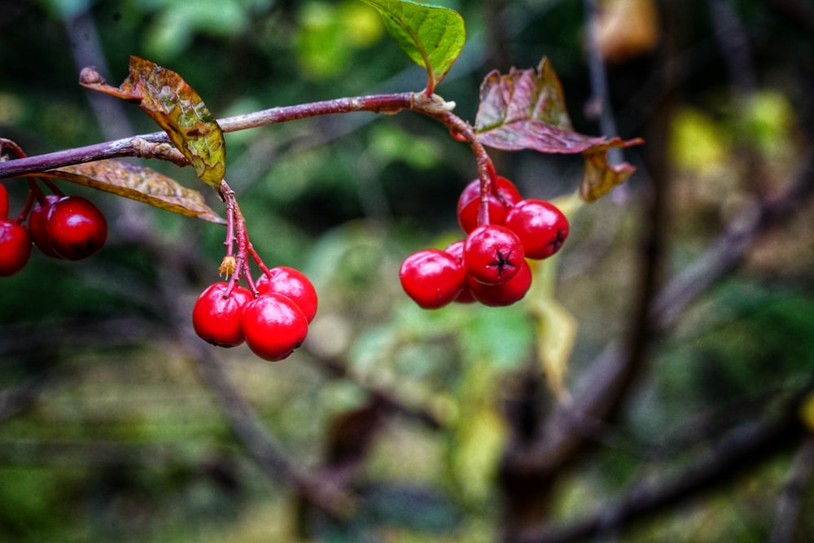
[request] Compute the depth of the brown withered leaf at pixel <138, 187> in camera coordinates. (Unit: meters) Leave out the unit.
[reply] 0.111
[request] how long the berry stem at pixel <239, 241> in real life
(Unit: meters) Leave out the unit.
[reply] 0.015
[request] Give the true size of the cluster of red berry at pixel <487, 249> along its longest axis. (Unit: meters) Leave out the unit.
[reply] 0.024
